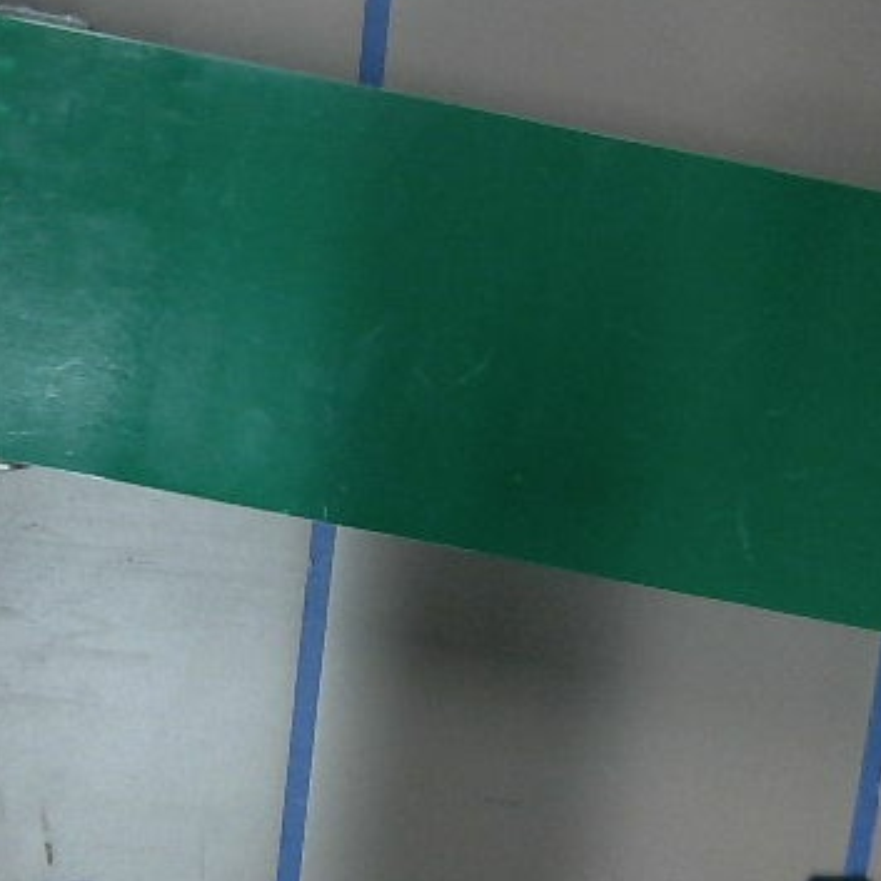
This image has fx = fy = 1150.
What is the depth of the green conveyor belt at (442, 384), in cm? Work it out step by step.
Physical size ≈ 14.6 cm
Edges: (414, 534), (495, 115)
Size in the image = sqrt((495 - 414)^2 + (534 - 115)^2) = 427 px
Distance from the camera = focal length * physical size / size in the image = 1150 * 14.6 / 427 = 39.3 cm
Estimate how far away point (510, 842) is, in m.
0.492
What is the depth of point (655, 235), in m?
0.398
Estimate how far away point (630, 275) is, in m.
0.399
